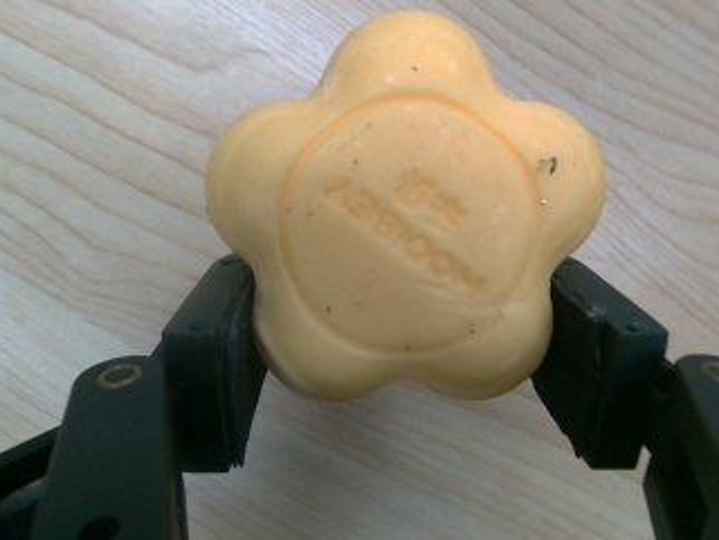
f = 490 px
required jaw opening for the flower-shaped soap: 59 millimeters.
the flower-shaped soap depth: 68 millimeters.
